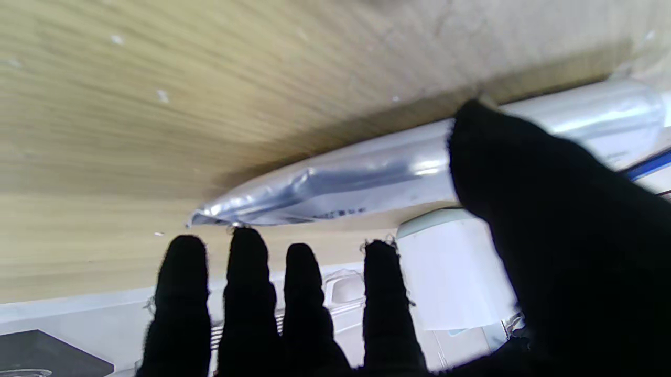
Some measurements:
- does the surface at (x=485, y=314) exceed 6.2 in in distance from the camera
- Yep
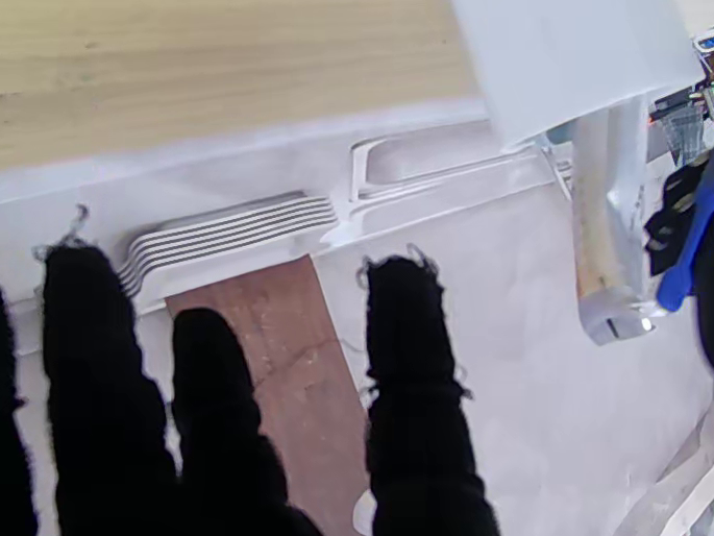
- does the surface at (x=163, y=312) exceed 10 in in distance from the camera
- Yep
